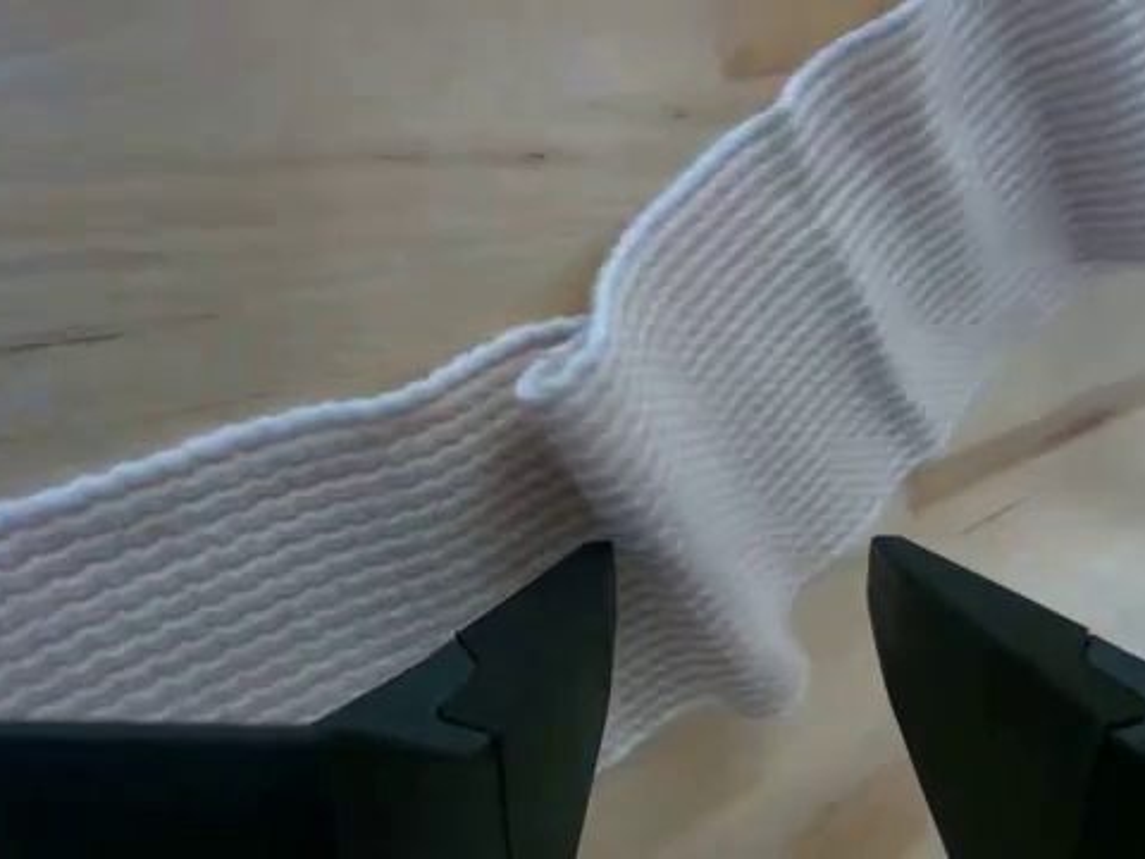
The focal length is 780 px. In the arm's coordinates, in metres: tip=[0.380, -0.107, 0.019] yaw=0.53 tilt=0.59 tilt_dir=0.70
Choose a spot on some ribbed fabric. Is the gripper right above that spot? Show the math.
Ribbed fabric: pixel (1017, 141)
Where the gripper would land: (700, 550)
Offset right in the picture ≈ 0.079 m
Offset up in the picture ≈ 0.064 m
Picture right, in the arm's axes = (cos(yaw), sin(yaw)) = (cos(0.53), sin(0.53)) = (0.863, 0.506)
Picture up, in the arm's axes = (-sin(yaw), cos(yaw)) = (-0.506, 0.863)
Move = offset right * picture right + offset up * picture up = 0.079 * (0.863, 0.506) + 0.064 * (-0.506, 0.863) = (0.036, 0.095) m
New position = tip + move = (0.380, -0.107) + (0.036, 0.095) = (0.416, -0.012) m
Length of the move = sqrt(0.036^2 + 0.095^2) = 0.102 m
Lined up (within 0.02 m)? 0.102 >= 0.02, so no
